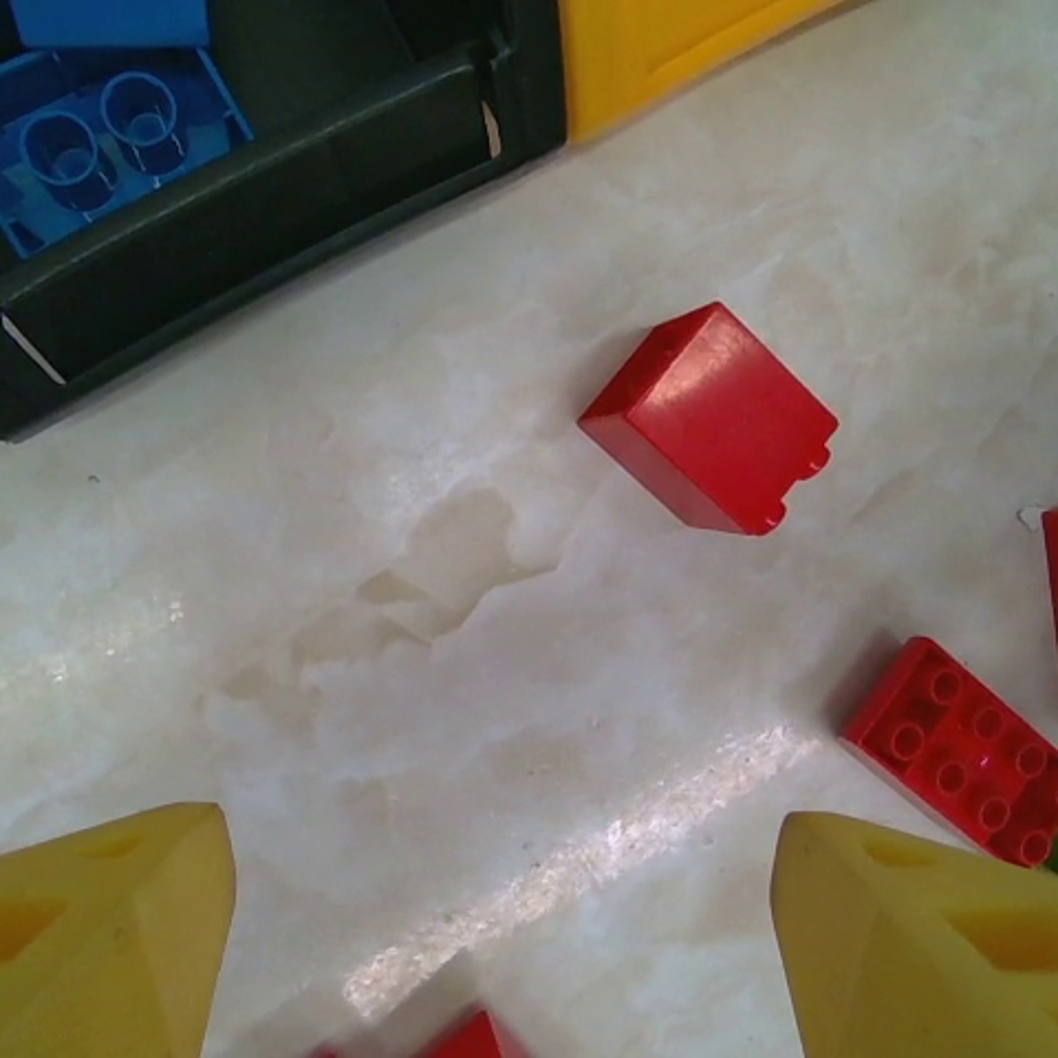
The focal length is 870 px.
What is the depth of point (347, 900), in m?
0.201
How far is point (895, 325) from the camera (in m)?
0.220
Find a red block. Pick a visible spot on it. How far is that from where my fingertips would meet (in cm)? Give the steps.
Where the fingertips would meet: pixel (504, 852), depth ≈ 9.4 cm
Red block: pixel (704, 417), depth ≈ 17.8 cm
Ahead = object depth − fingertip depth = 17.8 − 9.4 = 8.4 cm
Right of the fingertips ≈ 4.2 cm
Down from the fingertips ≈ -5.8 cm
Straight-line distance = √(ahead² + right² + down²) = √(8.4² + 4.2² + (-5.8)²) = 11.0 cm
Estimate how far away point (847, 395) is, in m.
0.219
